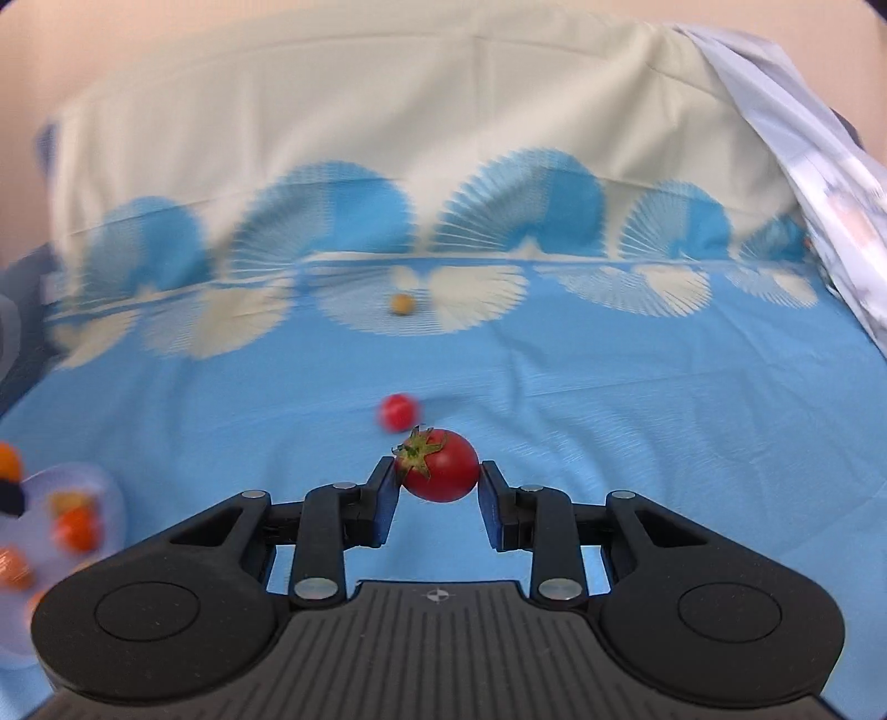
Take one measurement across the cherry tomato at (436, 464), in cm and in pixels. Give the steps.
True size: about 2.3 cm
Edges: (432, 500), (441, 430)
Apparent size = sqrt((441 - 432)^2 + (500 - 430)^2) = 71 px
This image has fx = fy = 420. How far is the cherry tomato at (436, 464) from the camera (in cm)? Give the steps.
Depth = focal length * true size / apparent size = 420 * 2.3 / 71 = 13.6 cm
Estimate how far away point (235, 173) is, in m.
0.466
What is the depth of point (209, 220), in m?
0.483
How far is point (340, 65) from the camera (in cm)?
43.1
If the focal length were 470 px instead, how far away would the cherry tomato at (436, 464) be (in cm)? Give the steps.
Depth = focal length * true size / apparent size = 470 * 2.3 / 71 = 15.2 cm
